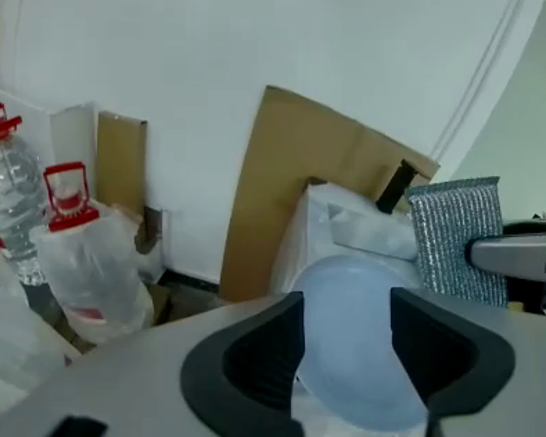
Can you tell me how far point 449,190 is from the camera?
12.4 centimetres

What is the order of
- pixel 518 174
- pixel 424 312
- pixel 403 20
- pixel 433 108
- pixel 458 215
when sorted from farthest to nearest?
pixel 518 174, pixel 433 108, pixel 403 20, pixel 458 215, pixel 424 312

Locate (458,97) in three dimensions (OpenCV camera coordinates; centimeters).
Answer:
(55.7, -38.3, 41.4)

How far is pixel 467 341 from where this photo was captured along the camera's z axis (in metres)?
0.035

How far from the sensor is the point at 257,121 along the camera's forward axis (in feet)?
1.880

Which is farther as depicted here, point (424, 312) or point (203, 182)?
point (203, 182)

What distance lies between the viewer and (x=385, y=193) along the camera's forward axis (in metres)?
0.557

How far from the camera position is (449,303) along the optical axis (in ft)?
0.186

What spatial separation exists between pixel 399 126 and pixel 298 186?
374mm

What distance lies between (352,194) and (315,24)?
0.503m

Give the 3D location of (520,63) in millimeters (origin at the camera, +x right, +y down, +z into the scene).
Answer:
(963, -647, 309)

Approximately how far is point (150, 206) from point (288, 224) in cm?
53.6

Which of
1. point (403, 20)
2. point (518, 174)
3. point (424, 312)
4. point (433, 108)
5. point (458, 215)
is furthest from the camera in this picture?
point (518, 174)

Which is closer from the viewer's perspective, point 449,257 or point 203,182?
point 449,257

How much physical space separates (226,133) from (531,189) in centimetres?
162.4

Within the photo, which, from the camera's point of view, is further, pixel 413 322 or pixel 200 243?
pixel 200 243

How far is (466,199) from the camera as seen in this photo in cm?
11.8

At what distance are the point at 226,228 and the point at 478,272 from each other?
781mm

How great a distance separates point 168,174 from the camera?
72.6 cm

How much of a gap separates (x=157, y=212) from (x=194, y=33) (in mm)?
617

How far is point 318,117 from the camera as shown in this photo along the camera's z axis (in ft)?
1.756

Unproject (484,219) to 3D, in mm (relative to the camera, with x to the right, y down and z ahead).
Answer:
(165, 7, 112)

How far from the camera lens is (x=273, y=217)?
0.741 meters
